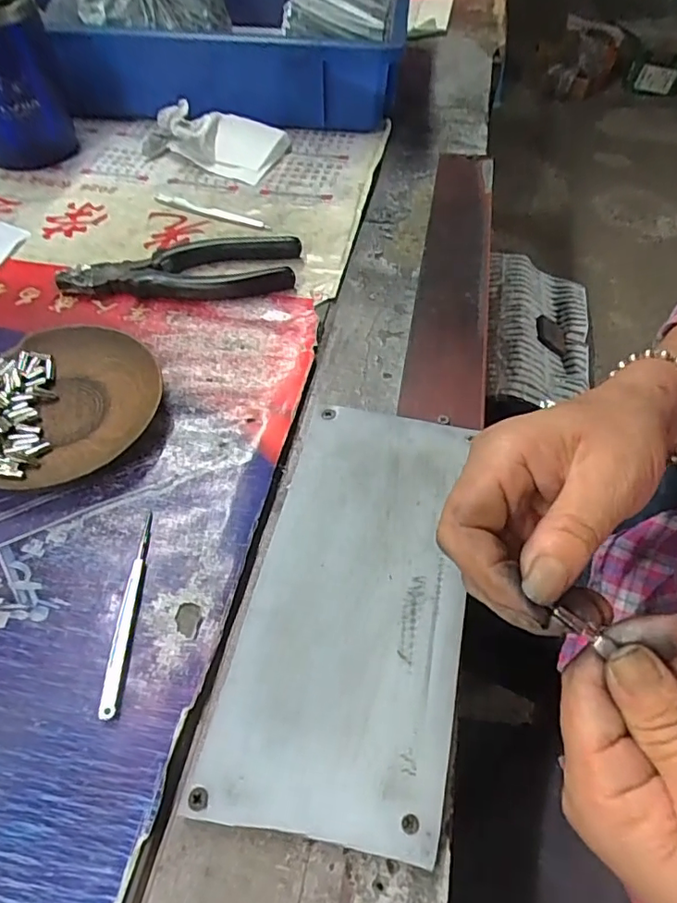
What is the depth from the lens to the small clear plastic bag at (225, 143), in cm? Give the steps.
Edge pixels: (156, 116), (285, 154)
Physical span parallel to the image plane: about 11.9 cm
Span in the image = sqrt((285 - 156)^2 + (154 - 116)^2) = 134 px
Focal length: about 550 px
Distance from the camera = focal length * physical span / span in the image = 550 * 11.9 / 134 = 48.8 cm
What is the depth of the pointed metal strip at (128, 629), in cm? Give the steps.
Edge pixels: (148, 514), (108, 721)
Physical span parallel to the image plane: about 9.6 cm
Span in the image = sqrt((148 - 108)^2 + (721 - 514)^2) = 211 px
Distance from the camera = focal length * physical span / span in the image = 550 * 9.6 / 211 = 25.0 cm
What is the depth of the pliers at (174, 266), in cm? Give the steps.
Edge pixels: (55, 278), (292, 269)
Physical span parallel to the image plane: about 16.8 cm
Span in the image = sqrt((292 - 55)^2 + (278 - 269)^2) = 237 px
Distance from the camera = focal length * physical span / span in the image = 550 * 16.8 / 237 = 39.0 cm
